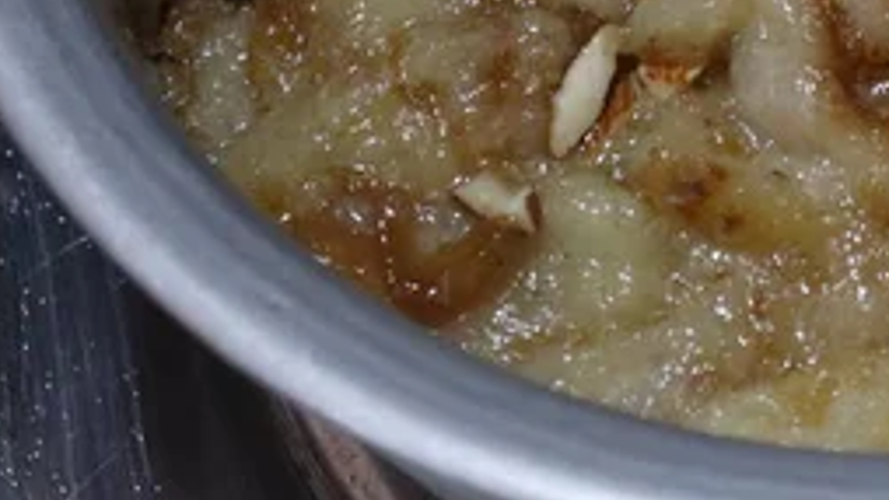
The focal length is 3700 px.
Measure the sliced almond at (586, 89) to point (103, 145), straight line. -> 5.7 centimetres
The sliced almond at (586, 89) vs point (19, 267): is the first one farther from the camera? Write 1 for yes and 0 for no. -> 0
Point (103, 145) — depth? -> 32.5 centimetres
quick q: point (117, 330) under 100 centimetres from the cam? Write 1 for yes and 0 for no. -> 1
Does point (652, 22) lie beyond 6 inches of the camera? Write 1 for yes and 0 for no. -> 1
